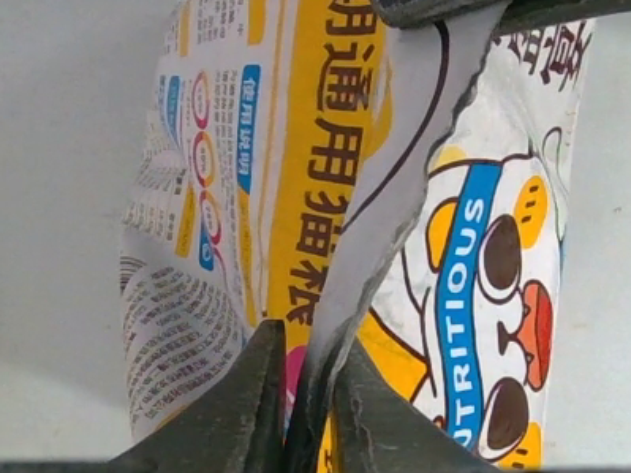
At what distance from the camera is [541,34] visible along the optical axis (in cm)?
21.4

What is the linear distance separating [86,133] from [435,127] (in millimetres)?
327

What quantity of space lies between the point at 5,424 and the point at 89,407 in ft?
0.18

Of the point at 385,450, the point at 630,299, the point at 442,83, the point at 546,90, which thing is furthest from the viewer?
the point at 630,299

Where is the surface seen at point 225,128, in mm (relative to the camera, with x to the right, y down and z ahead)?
(-27, -32, 204)

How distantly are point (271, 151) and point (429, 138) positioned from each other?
0.07 m

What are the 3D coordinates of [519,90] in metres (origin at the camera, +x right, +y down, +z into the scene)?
(0.062, -0.044, 0.207)

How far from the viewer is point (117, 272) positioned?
1.304ft

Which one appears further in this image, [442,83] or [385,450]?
[442,83]

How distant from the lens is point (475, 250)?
188 millimetres

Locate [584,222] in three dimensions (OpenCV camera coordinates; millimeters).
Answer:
(145, -7, 367)

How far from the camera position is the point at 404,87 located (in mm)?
124

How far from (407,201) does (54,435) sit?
1.181 ft

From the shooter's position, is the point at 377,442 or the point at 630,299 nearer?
the point at 377,442

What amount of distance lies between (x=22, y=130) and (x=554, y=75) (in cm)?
30.8

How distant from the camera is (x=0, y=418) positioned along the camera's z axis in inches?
16.02

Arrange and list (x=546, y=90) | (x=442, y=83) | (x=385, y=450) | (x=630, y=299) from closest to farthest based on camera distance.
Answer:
(x=385, y=450) < (x=442, y=83) < (x=546, y=90) < (x=630, y=299)

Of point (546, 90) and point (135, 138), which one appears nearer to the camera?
point (546, 90)

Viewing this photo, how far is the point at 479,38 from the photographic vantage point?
0.375 feet

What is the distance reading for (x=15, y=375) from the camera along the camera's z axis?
406 mm

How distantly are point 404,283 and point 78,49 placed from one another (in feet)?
1.00

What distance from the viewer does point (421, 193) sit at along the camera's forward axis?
0.365 feet

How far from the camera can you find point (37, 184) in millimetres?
403
